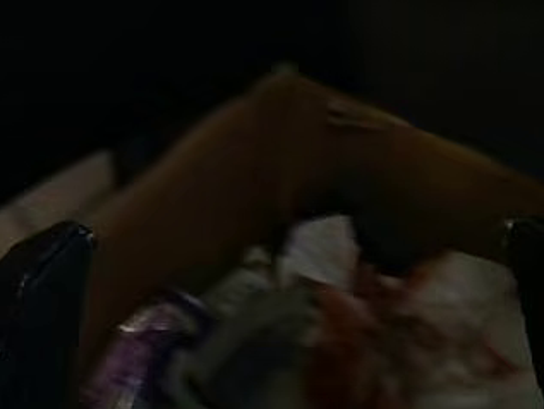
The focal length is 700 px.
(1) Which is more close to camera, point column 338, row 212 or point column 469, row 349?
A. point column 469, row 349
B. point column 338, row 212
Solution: A.
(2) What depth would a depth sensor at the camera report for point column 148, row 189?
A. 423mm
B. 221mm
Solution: A.
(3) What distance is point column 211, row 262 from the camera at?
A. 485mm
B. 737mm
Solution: A.
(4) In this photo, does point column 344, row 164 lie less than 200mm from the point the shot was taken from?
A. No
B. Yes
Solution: A.
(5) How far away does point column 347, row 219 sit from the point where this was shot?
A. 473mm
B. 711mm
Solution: A.
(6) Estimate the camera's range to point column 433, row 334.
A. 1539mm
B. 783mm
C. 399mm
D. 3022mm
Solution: C.
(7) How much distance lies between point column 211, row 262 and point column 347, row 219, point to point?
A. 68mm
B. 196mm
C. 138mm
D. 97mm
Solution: D.
